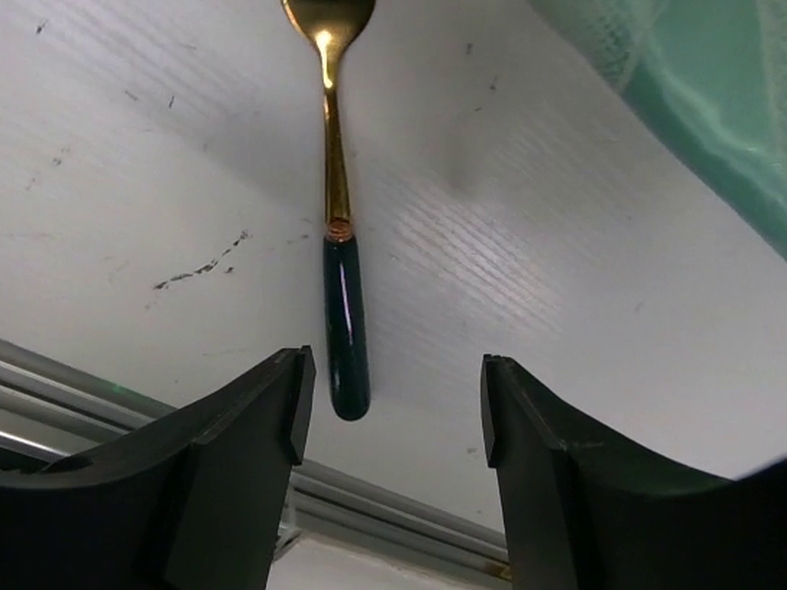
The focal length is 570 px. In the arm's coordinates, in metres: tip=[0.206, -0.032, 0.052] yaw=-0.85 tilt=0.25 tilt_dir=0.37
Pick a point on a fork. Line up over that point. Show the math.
Fork: pixel (334, 210)
Where the gripper would land: (386, 270)
Error right in the picture ≈ -0.014 m
Error up in the picture ≈ 0.025 m
Picture right, in the arm's axes = (cos(yaw), sin(yaw)) = (cos(-0.85), sin(-0.85)) = (0.660, -0.751)
Picture up, in the arm's axes = (-sin(yaw), cos(yaw)) = (0.751, 0.660)
Move = error right · picture right + error up · picture up = -0.014 · (0.660, -0.751) + 0.025 · (0.751, 0.660) = (0.010, 0.027) m
Target = tip + move = (0.206, -0.032) + (0.010, 0.027) = (0.216, -0.005) m
Length of the move = √(0.010² + 0.027²) = 0.029 m
Lined up before the move (within 0.02 m)? 0.029 ≥ 0.02, so no
